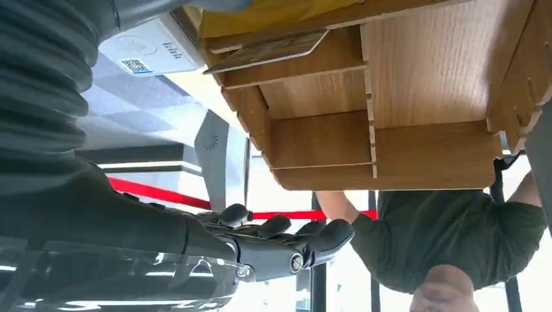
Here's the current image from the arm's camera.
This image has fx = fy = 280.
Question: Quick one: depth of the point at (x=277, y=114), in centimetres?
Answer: Looks like 27.7 cm.

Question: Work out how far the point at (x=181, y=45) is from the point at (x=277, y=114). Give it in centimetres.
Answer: Around 10.5 cm, point to point.

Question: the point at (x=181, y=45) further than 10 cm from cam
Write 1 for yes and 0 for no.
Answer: 1

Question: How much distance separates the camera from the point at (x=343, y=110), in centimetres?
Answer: It's roughly 26.1 cm from the lens.

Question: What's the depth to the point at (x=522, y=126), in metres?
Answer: Around 0.188 m.

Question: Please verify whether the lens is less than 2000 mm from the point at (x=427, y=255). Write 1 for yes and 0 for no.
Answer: 1

